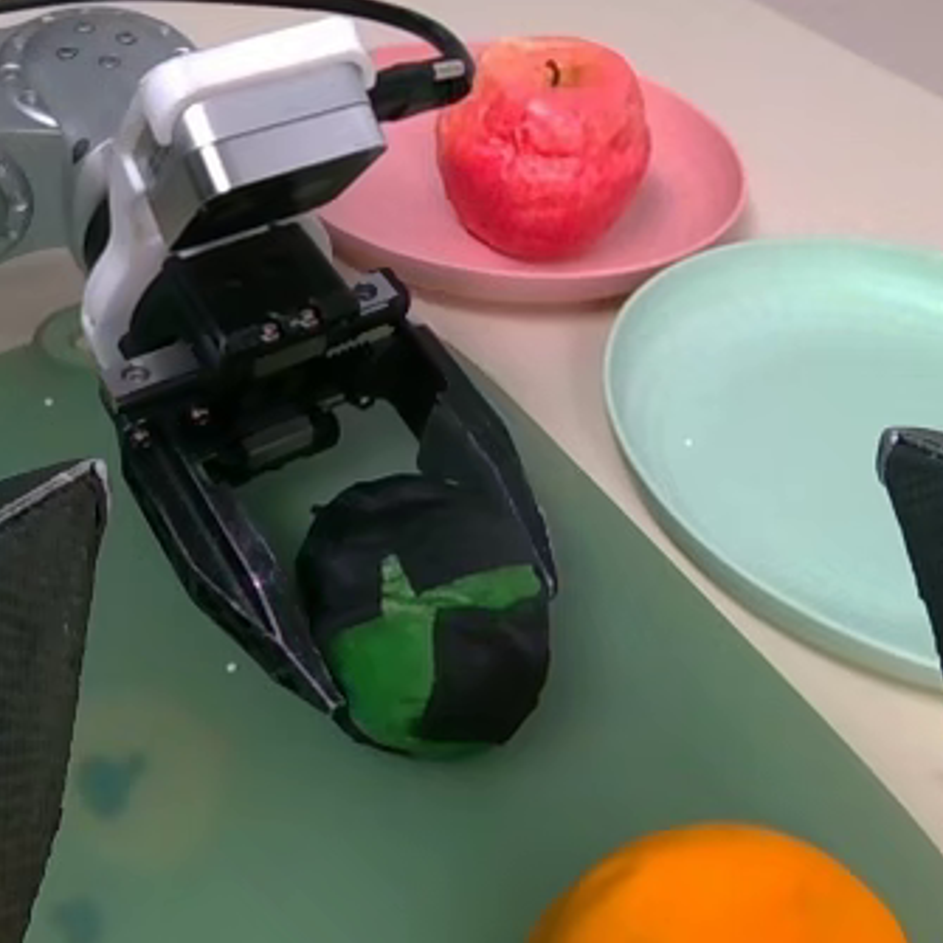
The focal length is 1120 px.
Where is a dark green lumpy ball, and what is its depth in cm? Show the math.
Pixel: (429, 600)
Endpoints: (392, 478), (470, 752)
Span in pixels = √((470 − 392)² + (752 − 478)²) = 285 px
Actual span ≈ 6.1 cm
Depth = focal length × actual span / span in pixels = 1120 × 6.1 / 285 = 24.0 cm
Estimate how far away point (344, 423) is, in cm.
33.2
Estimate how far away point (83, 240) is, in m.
0.282
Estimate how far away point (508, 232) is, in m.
0.395
